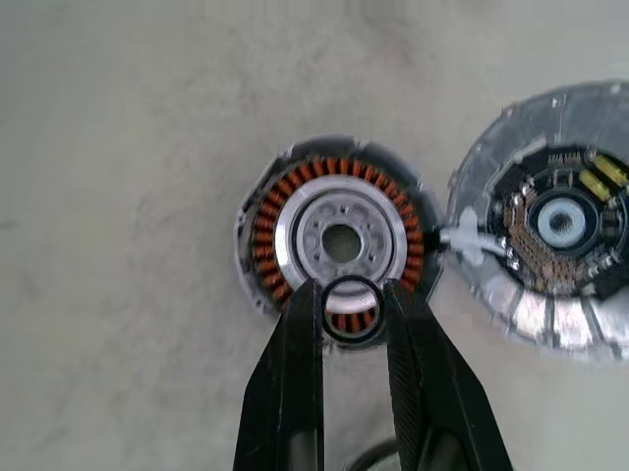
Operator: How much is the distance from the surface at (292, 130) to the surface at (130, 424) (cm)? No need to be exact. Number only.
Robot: 15
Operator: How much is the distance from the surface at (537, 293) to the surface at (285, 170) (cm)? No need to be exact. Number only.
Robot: 11
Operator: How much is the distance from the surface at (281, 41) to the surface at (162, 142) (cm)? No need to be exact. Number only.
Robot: 8
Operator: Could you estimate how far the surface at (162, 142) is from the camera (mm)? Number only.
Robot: 174
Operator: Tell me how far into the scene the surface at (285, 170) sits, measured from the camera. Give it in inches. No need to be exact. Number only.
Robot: 6
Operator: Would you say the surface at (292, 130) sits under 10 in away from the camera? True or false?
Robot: True
